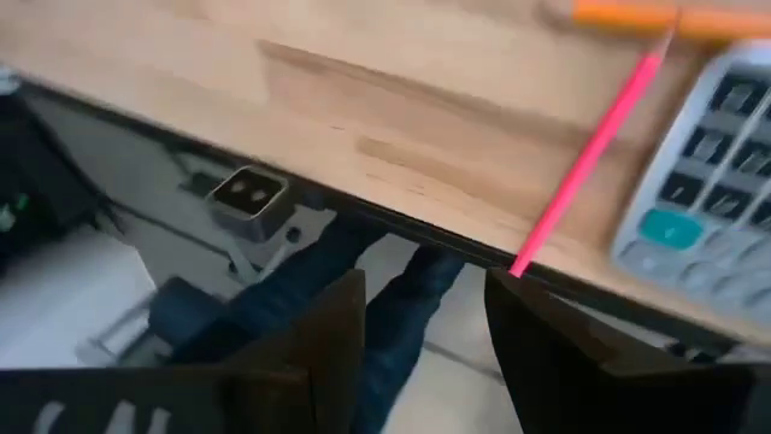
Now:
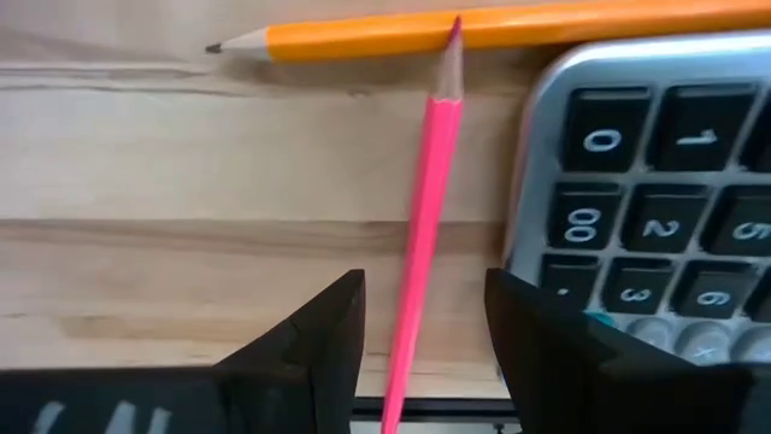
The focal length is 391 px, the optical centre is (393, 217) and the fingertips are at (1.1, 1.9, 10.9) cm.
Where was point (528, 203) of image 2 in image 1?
[674, 134]
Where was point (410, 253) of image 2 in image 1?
[585, 153]
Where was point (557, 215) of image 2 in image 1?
[690, 144]
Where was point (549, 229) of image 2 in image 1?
[682, 152]
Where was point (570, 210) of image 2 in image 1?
[700, 141]
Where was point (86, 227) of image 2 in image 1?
[409, 83]
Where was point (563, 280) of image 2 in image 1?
[682, 181]
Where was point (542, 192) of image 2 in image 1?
[686, 128]
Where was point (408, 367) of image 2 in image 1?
[547, 232]
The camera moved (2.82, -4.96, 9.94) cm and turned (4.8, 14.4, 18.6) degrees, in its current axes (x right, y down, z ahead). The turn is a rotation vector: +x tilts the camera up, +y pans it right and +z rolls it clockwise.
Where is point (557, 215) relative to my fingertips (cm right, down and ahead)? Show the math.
In image 1: (690, 144)
Lens distortion: small
Without the rotation = (690, 144) rotated by (-4.8, -14.4, -18.6) degrees = (529, 121)
Disparity in y = 121 - 215 = -94 px
Pixels from centre = 121 - 217 = -96 px
Depth = (focal length · move down - pixels from centre · move ahead) / disparity = (391 · (-4.96) - (-96) · 9.94) / (-94) = (-1939.36 - (-954.24)) / (-94) = -985.12 / (-94) = 10.5 cm
Right of the camera = (x - centre x) · depth / focal length = (557 - 393) · 10.5 / 391 = 4.4 cm
Down from the camera = (y - centre y) · depth / focal length = (215 - 217) · 10.5 / 391 = -0.1 cm
From the fingertips = (right, down, depth) - fingertips = (4.4, -0.1, 10.5) - (1.1, 1.9, 10.9) = (3.3, -2.0, -0.4) cm
Is that point where the fingertips would close? no
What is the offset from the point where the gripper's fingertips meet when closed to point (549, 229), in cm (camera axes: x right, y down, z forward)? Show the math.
In image 1: (682, 152)
Lens distortion: small
Without the rotation = (682, 152) rotated by (-4.8, -14.4, -18.6) degrees = (525, 129)
Disparity in y = 129 - 229 = -100 px
Pixels from centre = 129 - 217 = -88 px
Depth = (focal length · move down - pixels from centre · move ahead) / disparity = (391 · (-4.96) - (-88) · 9.94) / (-100) = (-1939.36 - (-874.72)) / (-100) = -1064.64 / (-100) = 10.6 cm
Right of the camera = (x - centre x) · depth / focal length = (549 - 393) · 10.6 / 391 = 4.2 cm
Down from the camera = (y - centre y) · depth / focal length = (229 - 217) · 10.6 / 391 = 0.3 cm
From the fingertips = (right, down, depth) - fingertips = (4.2, 0.3, 10.6) - (1.1, 1.9, 10.9) = (3.1, -1.6, -0.3) cm
Is that point where the fingertips would close? maybe
